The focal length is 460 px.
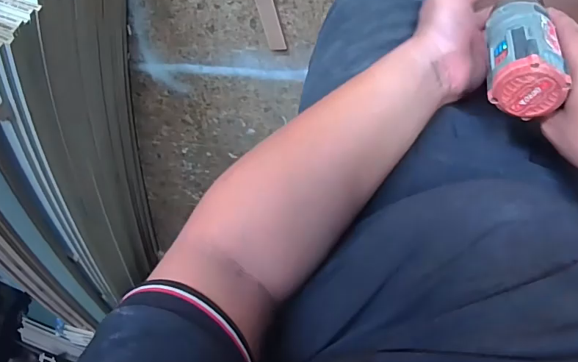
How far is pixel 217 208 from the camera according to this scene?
0.942ft

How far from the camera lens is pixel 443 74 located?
332mm

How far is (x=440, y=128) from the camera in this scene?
0.360 meters

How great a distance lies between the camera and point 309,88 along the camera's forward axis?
416mm

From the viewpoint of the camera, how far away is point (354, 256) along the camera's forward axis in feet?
0.973

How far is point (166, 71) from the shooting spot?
1.450 m

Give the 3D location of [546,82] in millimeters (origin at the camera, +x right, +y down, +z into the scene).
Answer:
(167, -68, 261)

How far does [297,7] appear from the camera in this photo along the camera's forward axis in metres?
1.131

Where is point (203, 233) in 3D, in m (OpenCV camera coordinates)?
(-0.054, 0.031, 0.280)

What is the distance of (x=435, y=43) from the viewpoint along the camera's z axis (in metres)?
0.328

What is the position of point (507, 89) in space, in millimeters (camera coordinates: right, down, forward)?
(144, -64, 277)

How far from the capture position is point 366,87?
0.321 meters
